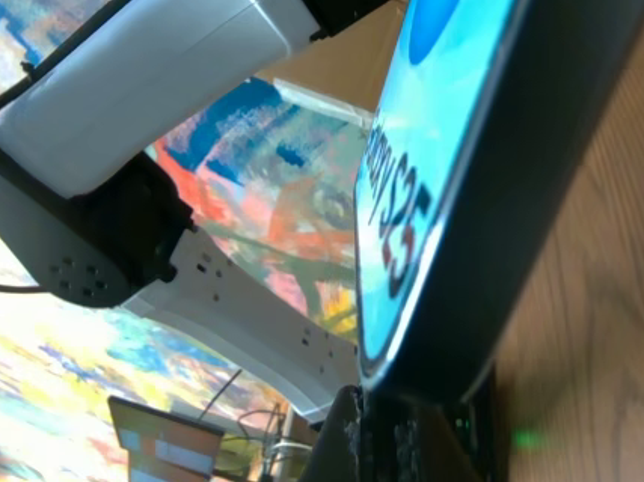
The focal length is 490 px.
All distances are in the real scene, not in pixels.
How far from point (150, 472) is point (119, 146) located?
2.136 metres

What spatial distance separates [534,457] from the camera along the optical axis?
392 millimetres

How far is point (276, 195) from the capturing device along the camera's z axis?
1.083m

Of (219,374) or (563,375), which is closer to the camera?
(563,375)

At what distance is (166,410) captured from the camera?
6.646ft

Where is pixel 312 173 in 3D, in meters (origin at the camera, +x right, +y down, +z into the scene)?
(-0.016, -0.139, 1.024)

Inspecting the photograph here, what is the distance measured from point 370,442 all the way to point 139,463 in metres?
2.236

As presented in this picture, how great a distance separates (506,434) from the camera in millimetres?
440

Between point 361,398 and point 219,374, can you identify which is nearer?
point 361,398

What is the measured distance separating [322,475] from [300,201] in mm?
1025

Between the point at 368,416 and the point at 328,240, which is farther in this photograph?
the point at 328,240

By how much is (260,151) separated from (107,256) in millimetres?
733

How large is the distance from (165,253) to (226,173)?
0.749 metres

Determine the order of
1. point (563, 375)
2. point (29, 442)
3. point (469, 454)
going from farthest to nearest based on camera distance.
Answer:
point (29, 442)
point (469, 454)
point (563, 375)

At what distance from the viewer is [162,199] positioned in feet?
1.118

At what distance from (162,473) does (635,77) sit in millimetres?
2165

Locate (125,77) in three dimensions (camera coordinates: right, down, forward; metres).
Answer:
(-0.091, -0.077, 0.238)

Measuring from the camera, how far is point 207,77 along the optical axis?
0.231m

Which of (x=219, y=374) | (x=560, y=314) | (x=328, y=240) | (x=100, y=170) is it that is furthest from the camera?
(x=219, y=374)

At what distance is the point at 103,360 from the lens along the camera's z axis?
5.979 feet

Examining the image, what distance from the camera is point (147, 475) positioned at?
2120 millimetres

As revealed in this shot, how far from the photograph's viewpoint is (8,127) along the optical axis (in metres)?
0.264

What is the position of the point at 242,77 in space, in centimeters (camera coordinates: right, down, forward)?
(-3.6, -7.6, 23.0)
